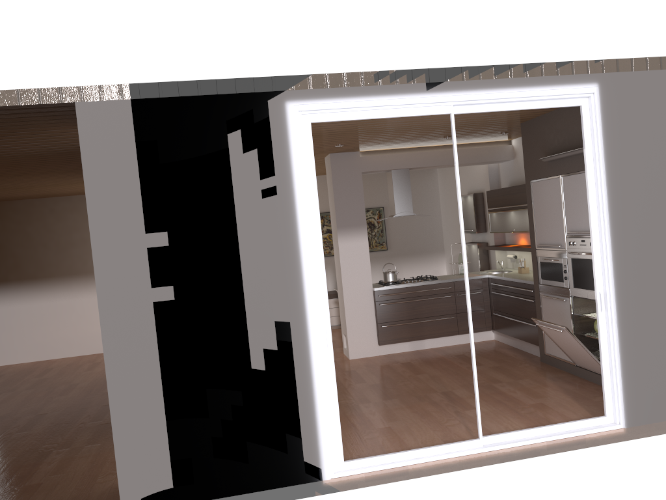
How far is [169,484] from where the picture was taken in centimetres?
384

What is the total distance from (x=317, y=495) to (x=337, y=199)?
13.8 ft

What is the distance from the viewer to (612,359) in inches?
174

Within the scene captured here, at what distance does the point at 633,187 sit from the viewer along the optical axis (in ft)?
14.4

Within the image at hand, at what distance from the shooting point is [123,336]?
3768 millimetres

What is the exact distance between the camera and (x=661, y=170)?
4.43m

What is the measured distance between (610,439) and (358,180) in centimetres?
431

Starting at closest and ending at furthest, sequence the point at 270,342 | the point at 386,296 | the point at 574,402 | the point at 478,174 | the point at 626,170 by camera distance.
the point at 270,342
the point at 626,170
the point at 574,402
the point at 386,296
the point at 478,174

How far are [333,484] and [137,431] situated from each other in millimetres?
1380

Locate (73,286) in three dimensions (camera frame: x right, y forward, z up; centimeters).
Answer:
(-437, 973, -61)

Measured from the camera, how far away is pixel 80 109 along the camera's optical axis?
369 cm

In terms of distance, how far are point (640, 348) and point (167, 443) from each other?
140 inches

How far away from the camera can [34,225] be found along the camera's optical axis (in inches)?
378

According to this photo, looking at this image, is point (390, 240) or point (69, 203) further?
point (390, 240)

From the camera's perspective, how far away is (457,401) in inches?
215

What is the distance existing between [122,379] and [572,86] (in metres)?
3.80

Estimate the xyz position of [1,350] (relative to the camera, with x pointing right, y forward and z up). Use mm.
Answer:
(-5488, 9552, -1664)

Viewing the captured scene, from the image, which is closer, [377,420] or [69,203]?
[377,420]

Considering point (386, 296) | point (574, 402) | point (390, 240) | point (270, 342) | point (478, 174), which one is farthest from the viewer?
point (390, 240)

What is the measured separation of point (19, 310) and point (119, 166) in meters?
7.15

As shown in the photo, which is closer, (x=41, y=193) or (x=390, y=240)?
(x=41, y=193)

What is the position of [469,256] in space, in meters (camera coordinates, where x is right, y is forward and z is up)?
(2.12, 8.95, -0.10)

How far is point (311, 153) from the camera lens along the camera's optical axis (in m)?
3.99
